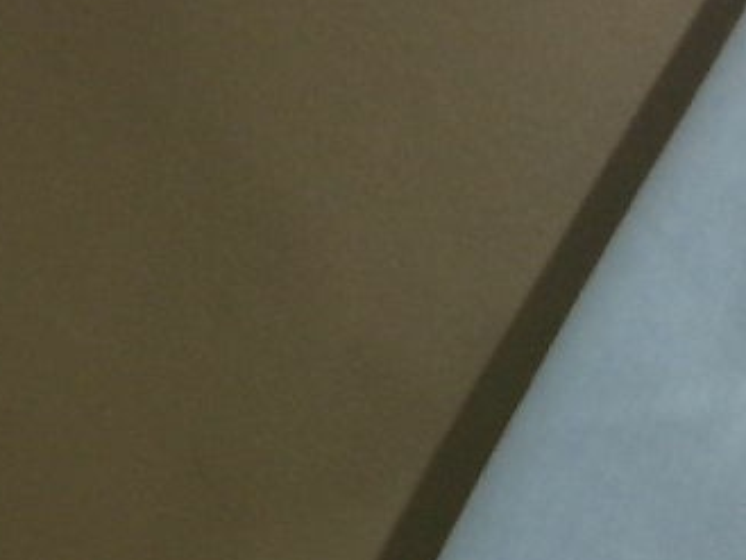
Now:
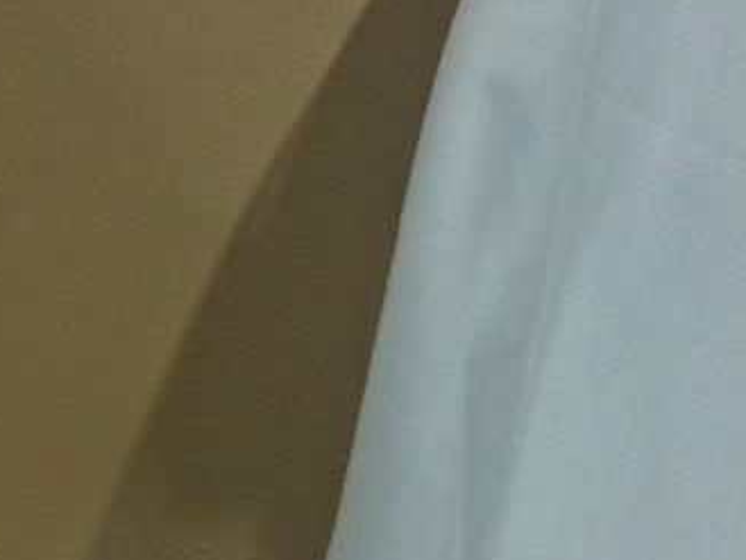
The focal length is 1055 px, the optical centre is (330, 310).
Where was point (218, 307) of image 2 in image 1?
[472, 414]
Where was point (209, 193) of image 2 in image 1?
[466, 280]
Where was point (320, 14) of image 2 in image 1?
[604, 69]
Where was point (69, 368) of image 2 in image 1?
[297, 483]
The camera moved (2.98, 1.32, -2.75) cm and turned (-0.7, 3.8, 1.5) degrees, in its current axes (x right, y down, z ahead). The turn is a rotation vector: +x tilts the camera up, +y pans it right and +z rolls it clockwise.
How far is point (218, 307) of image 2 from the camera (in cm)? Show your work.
In image 1: (472, 414)
Lens distortion: small
Corrected for the turn = (472, 414) rotated by (0.7, -3.8, -1.5) degrees = (404, 398)
Disparity in x = 404 - 218 = 186 px
Pixels from centre = 404 - 330 = 74 px
Depth = (focal length * move right - pixels from centre * move ahead) / disparity = (1055 * 2.98 - 74 * (-2.75)) / 186 = (3143.9 - (-203.5)) / 186 = 3347.4 / 186 = 18.0 cm
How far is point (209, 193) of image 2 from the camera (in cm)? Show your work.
In image 1: (466, 280)
Lens distortion: small
Corrected for the turn = (466, 280) rotated by (0.7, -3.8, -1.5) degrees = (394, 265)
Disparity in x = 394 - 209 = 185 px
Pixels from centre = 394 - 330 = 64 px
Depth = (focal length * move right - pixels from centre * move ahead) / disparity = (1055 * 2.98 - 64 * (-2.75)) / 185 = (3143.9 - (-176)) / 185 = 3319.9 / 185 = 17.9 cm
